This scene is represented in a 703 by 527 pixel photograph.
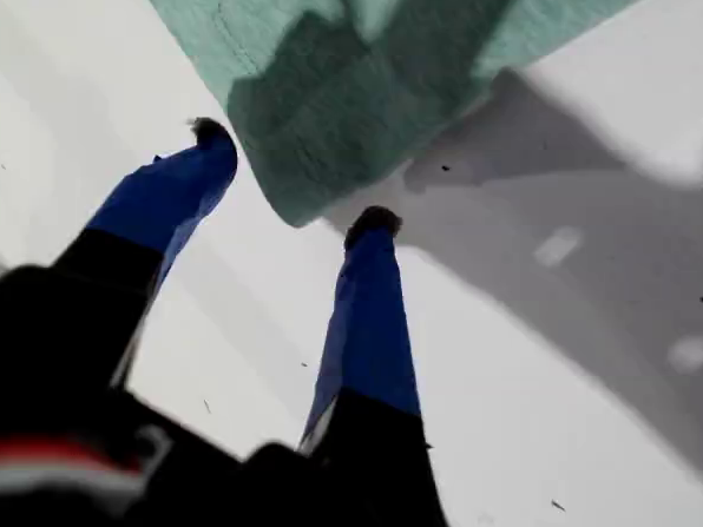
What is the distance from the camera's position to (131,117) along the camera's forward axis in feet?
0.581

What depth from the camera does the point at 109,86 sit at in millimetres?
175

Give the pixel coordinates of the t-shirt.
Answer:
(361, 85)

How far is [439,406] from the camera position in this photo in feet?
0.560

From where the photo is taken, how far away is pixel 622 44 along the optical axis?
0.097 metres

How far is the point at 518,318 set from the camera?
139 millimetres

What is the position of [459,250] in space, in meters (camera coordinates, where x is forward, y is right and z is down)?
(0.137, 0.026, -0.003)

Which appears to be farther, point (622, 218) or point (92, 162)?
point (92, 162)

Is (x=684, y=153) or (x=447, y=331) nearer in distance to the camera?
(x=684, y=153)

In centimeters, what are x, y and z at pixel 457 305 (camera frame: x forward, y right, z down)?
(14.5, 2.6, 1.1)

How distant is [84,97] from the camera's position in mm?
184

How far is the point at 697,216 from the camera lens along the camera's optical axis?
0.349 ft

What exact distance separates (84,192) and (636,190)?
185mm

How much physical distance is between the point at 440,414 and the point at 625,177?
3.60 inches

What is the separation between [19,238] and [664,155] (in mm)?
264

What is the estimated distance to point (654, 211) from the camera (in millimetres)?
110

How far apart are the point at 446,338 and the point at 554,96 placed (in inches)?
2.75

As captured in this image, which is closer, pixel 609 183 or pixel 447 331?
pixel 609 183
